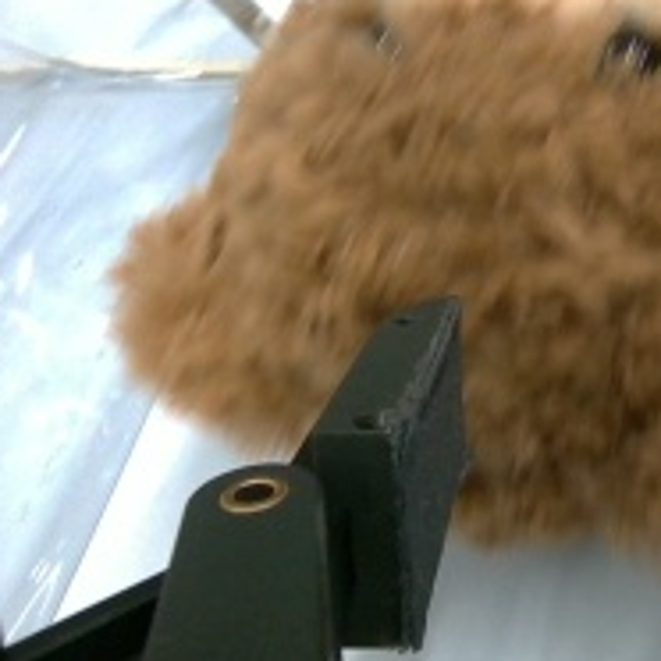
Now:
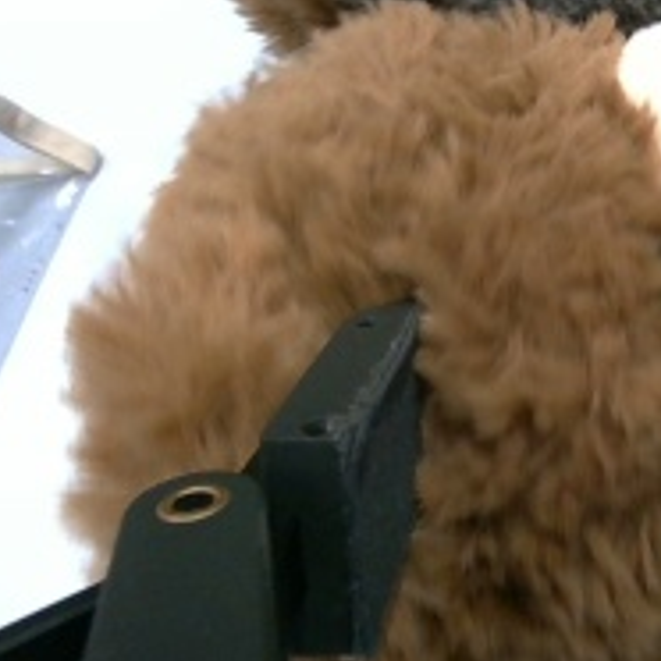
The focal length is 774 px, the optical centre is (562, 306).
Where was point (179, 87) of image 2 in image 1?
hidden
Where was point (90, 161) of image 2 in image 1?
hidden
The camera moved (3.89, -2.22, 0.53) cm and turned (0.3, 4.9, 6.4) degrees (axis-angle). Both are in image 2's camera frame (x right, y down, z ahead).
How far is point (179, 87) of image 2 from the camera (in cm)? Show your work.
In image 1: hidden, so can't triangulate
Depth ≈ 28.7 cm
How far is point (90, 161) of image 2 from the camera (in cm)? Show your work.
In image 1: hidden, so can't triangulate
Depth ≈ 26.5 cm
